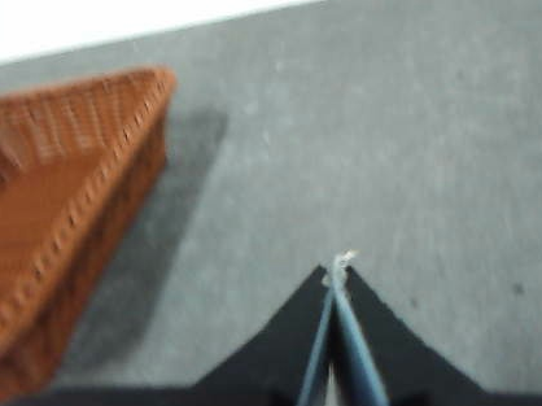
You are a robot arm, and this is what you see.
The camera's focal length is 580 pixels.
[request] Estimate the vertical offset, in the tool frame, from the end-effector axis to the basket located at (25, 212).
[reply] down by 12.1 centimetres
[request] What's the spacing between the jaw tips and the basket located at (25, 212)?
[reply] roughly 38.9 centimetres
